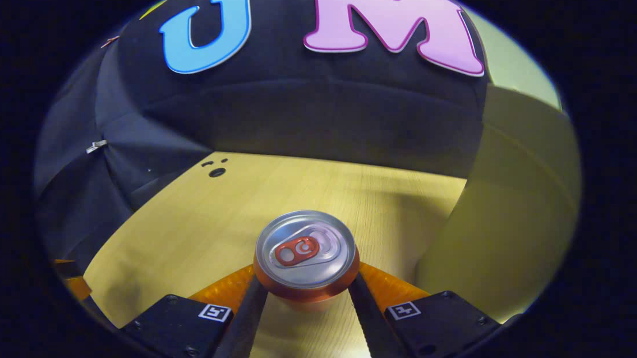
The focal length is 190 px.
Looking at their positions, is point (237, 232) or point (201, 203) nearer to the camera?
point (237, 232)

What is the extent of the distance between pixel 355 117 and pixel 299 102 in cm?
12.6

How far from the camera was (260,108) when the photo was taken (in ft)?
1.35

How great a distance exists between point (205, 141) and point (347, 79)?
1.736ft

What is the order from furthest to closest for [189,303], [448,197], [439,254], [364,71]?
[448,197]
[364,71]
[439,254]
[189,303]

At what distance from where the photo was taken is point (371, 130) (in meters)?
0.40

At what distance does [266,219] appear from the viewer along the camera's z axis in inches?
13.52

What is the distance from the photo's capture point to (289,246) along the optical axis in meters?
0.09

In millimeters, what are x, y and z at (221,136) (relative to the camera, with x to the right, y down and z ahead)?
(-311, -159, 529)

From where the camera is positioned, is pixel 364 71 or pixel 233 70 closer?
pixel 364 71

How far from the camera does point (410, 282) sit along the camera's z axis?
0.694ft

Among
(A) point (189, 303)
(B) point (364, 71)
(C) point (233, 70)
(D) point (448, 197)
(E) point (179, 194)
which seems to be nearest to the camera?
(A) point (189, 303)

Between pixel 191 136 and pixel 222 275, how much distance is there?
0.57 m

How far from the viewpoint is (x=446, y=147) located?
37.3cm

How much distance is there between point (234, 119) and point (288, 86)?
20.3 cm

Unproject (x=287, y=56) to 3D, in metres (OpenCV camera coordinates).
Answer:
(-0.057, -0.280, 0.290)

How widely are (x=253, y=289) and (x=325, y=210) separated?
0.27 metres

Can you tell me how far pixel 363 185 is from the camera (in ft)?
1.40

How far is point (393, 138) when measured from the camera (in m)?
0.41

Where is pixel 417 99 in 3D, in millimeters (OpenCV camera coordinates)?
(200, -182, 302)

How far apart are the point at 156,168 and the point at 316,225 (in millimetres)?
810

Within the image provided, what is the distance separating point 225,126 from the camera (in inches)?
19.06

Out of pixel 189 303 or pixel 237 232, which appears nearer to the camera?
pixel 189 303
